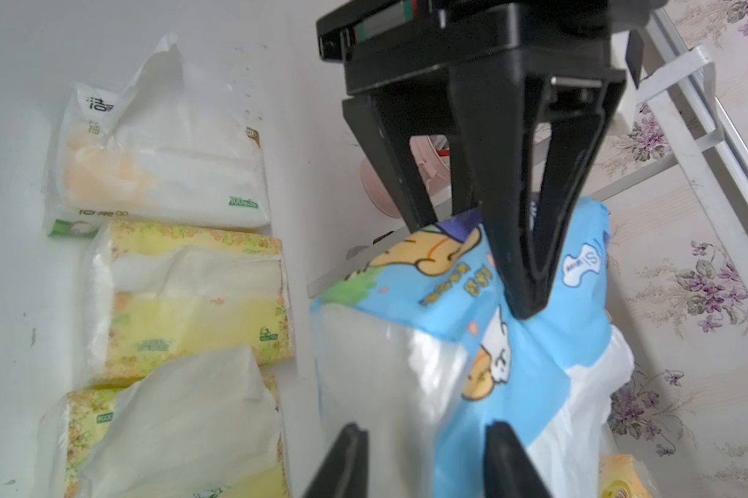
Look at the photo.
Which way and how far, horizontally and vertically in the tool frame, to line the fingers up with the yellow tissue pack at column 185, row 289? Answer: Go 15.6 centimetres to the left and 7.7 centimetres down.
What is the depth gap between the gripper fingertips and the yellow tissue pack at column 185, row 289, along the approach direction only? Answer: Around 15.6 centimetres forward.
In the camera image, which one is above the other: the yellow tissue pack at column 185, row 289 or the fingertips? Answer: In the camera image, the yellow tissue pack at column 185, row 289 is above the fingertips.
